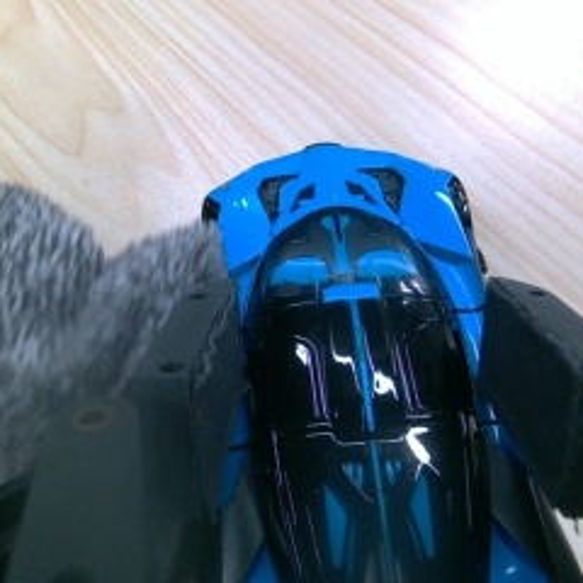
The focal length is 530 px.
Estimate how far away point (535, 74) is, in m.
0.190
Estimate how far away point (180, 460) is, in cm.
6.8
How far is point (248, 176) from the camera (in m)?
0.133
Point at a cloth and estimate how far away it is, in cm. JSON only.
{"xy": [18, 324], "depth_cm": 9.9}
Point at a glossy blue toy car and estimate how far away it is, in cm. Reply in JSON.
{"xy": [355, 265], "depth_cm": 10.2}
